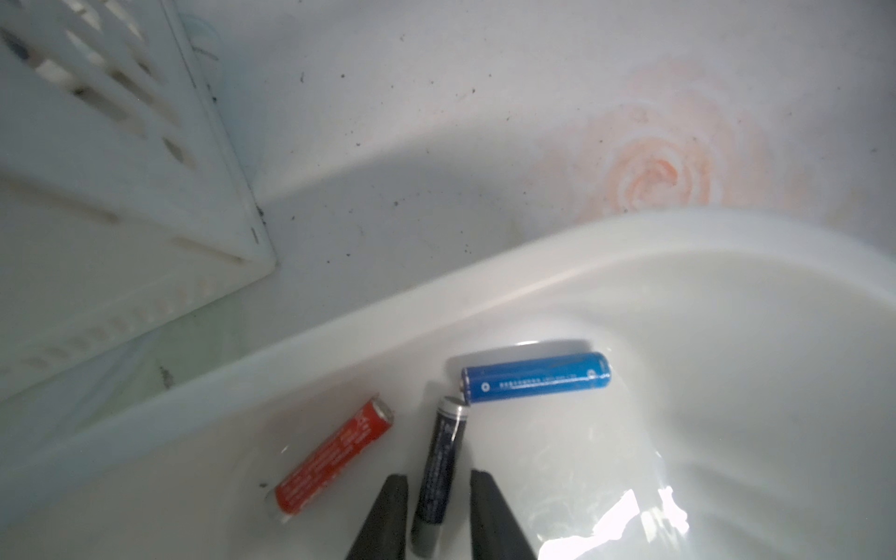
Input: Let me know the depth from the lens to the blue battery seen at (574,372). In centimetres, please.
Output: 8.9cm
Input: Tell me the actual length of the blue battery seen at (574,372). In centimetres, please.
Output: 4.3cm
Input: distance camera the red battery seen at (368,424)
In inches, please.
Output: 3.6in
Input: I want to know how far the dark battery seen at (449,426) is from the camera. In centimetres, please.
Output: 9.0cm
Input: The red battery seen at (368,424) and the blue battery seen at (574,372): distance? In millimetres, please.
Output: 61mm
